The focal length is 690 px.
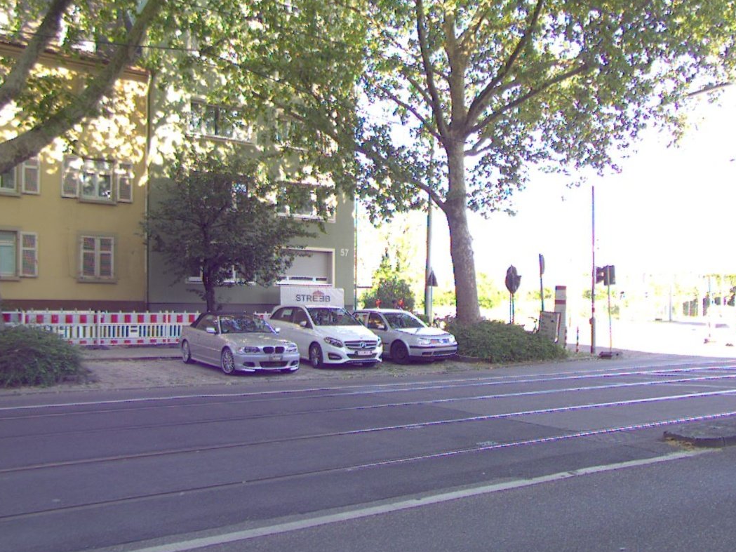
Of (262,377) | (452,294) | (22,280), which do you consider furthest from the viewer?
(22,280)

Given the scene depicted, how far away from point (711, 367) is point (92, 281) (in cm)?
2110

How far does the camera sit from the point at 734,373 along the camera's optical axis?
14.8 meters

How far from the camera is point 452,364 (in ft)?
59.7

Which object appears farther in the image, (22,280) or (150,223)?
(22,280)

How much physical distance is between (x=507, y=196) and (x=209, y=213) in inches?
430

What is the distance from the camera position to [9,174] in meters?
24.7

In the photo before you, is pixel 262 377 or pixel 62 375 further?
pixel 262 377

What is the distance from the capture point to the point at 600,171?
26.8 meters

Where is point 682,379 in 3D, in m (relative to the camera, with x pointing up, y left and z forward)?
(-1.89, -5.90, 13.23)

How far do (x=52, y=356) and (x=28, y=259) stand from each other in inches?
530

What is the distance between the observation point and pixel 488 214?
2653cm

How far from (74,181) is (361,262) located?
44.6 m

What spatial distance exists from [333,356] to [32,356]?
695cm

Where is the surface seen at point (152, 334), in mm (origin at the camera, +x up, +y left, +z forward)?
(-1741, 6692, 21114)

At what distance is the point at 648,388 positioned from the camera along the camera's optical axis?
12.0m

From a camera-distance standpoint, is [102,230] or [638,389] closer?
[638,389]

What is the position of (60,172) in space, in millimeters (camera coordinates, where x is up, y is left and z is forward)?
(3714, 11551, 25583)

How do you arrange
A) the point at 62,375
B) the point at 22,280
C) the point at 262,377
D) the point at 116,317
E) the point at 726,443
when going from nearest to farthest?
1. the point at 726,443
2. the point at 62,375
3. the point at 262,377
4. the point at 116,317
5. the point at 22,280

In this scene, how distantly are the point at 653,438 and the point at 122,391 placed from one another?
7916 mm

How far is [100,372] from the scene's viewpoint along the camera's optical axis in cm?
1433

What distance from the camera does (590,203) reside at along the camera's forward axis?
24.5 meters

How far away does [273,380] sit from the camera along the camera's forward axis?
43.2 ft
